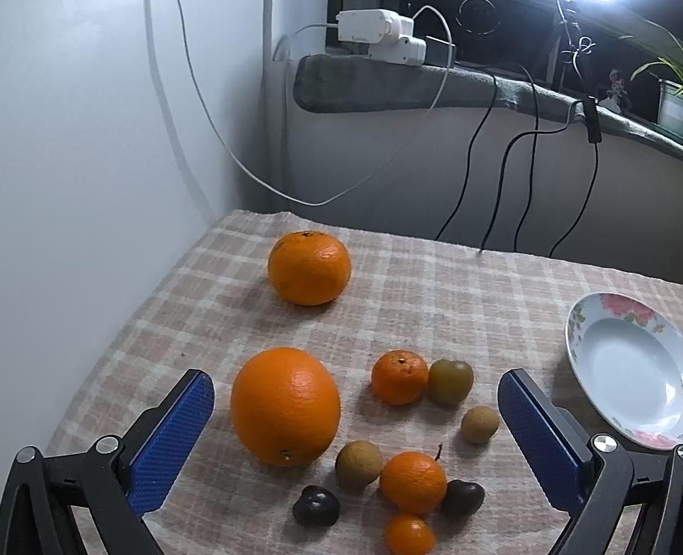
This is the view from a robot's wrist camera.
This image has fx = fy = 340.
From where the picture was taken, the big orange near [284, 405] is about 6.2 inches away.
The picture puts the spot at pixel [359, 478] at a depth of 6.3 inches.
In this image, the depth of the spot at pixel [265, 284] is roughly 12.6 inches.
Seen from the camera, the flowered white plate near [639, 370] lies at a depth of 8.5 inches.
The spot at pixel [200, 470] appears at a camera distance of 6.8 inches.
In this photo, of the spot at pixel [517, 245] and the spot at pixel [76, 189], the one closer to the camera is the spot at pixel [76, 189].
